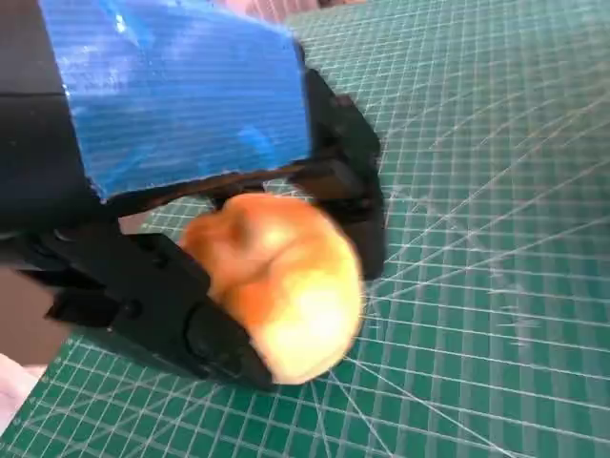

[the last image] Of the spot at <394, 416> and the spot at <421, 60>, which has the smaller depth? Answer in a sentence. Of the two, the spot at <394, 416> and the spot at <421, 60>, the one nearest the camera is the spot at <394, 416>.
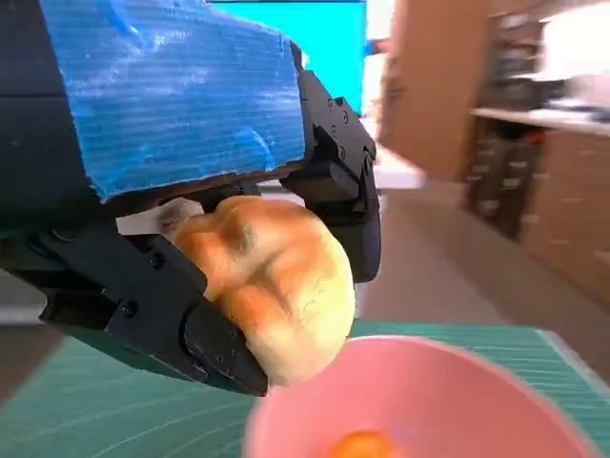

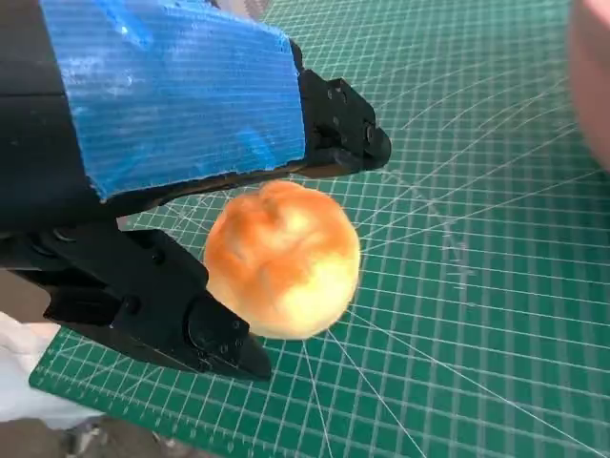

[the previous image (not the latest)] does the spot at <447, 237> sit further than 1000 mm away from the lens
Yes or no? Yes.
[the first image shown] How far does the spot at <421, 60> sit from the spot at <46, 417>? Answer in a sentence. distance from the spot at <46, 417> to the spot at <421, 60> is roughly 309 mm
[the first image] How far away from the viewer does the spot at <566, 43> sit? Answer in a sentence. The spot at <566, 43> has a depth from the camera of 236 mm.
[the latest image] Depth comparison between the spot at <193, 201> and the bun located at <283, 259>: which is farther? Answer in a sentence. Of the pair the spot at <193, 201> and the bun located at <283, 259>, the one farther out is the spot at <193, 201>.
